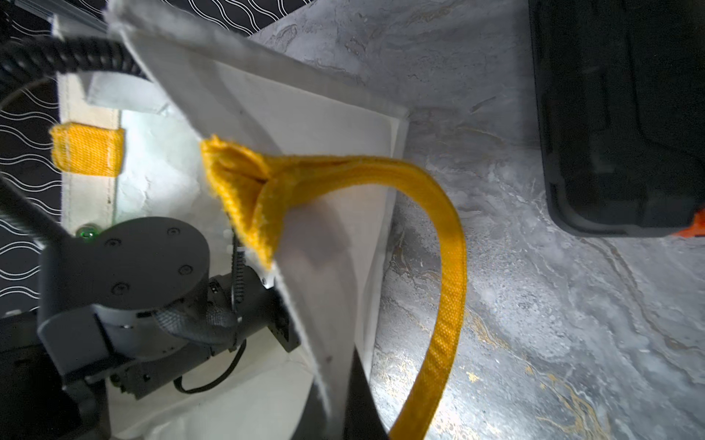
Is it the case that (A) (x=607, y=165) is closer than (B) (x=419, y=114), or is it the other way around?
(A) (x=607, y=165)

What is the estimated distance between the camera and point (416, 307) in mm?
274

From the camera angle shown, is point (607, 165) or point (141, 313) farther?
point (607, 165)

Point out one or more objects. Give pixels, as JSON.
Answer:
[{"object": "yellow loop handle", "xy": [454, 268]}]

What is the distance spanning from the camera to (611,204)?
0.145 m

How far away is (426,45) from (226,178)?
32.4cm

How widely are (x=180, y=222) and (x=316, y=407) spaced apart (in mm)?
151

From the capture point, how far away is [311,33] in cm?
40.5

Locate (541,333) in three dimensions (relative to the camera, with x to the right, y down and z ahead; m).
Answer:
(0.171, 0.094, 0.213)

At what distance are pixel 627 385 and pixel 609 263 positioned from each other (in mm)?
84

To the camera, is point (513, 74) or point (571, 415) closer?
point (571, 415)

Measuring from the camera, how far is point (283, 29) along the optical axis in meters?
0.446

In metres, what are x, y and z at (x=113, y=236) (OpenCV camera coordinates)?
(-0.134, 0.011, 0.143)

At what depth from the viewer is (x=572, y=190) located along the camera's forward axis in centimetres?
15.9

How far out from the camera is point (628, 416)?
182mm

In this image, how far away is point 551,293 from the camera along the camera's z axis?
0.212 meters

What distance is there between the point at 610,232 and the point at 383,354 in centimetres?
23.0

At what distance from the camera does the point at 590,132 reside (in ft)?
0.497
